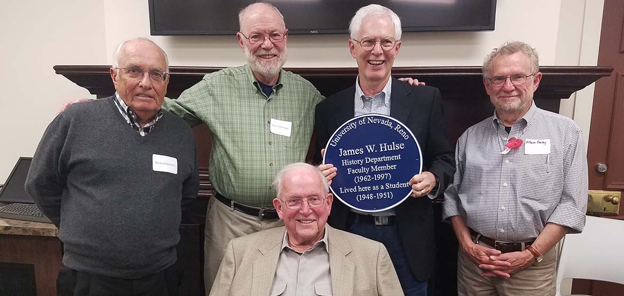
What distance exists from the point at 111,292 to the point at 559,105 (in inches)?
101

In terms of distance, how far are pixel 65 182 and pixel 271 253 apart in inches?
35.1

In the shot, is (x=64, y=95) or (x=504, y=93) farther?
(x=64, y=95)

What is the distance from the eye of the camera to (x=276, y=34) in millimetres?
1736

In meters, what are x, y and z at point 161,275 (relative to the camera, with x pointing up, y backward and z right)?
(-0.53, -1.52, -0.63)

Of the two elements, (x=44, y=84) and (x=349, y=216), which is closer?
(x=349, y=216)

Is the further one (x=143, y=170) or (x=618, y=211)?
(x=618, y=211)

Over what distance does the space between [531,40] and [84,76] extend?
2.65 metres

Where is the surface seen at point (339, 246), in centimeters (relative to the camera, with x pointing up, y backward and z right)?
(-41, -150, 11)

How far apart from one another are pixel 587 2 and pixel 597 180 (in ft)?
3.81

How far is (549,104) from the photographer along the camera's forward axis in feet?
6.97

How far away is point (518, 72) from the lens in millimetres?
1591

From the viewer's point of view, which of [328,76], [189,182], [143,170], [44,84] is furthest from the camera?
[44,84]

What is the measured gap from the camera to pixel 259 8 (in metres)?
1.70

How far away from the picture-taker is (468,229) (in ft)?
5.79

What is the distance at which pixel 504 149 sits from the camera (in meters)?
1.65

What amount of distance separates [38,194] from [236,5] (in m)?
1.43

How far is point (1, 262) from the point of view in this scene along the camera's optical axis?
2240 mm

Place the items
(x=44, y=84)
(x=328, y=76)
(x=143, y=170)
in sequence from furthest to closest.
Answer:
(x=44, y=84), (x=328, y=76), (x=143, y=170)

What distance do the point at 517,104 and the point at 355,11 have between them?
1051 millimetres

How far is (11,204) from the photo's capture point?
2334mm

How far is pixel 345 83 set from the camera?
7.10 feet

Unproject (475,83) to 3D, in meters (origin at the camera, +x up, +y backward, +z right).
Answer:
(0.37, -2.06, 0.93)
